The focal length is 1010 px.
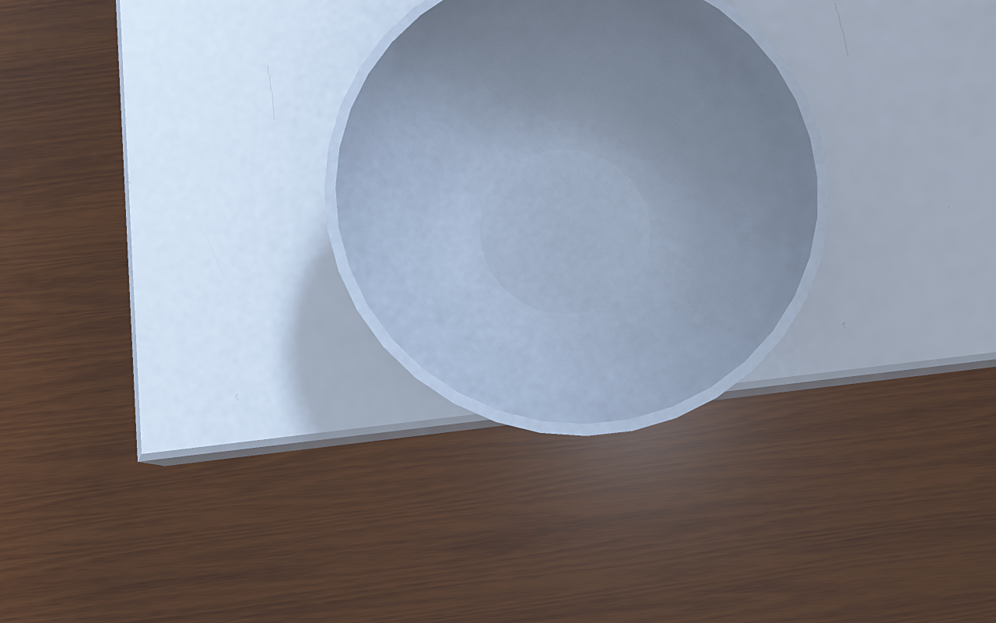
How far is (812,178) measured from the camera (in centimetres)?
27.2

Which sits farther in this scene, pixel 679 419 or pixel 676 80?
pixel 679 419

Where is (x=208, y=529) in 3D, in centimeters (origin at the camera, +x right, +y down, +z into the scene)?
(-26.5, 19.9, 92.0)

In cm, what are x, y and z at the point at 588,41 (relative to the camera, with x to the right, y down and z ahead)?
(2.8, -8.2, 30.6)

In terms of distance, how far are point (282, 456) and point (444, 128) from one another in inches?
26.69

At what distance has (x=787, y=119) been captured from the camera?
28.0 cm

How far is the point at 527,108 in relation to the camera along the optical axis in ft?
1.04

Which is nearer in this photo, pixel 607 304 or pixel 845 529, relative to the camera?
pixel 607 304

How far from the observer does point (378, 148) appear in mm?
292

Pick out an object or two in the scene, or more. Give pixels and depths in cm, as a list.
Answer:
- bowl (576,205): 31.6 cm

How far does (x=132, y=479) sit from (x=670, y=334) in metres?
0.76

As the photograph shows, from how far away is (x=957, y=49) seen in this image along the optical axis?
0.33m

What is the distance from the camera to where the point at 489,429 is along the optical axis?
93.9 centimetres

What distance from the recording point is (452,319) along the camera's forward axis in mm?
299

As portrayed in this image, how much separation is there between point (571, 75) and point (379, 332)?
109 mm

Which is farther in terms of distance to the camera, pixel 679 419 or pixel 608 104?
pixel 679 419

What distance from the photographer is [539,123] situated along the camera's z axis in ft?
1.05

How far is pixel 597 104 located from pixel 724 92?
41 millimetres
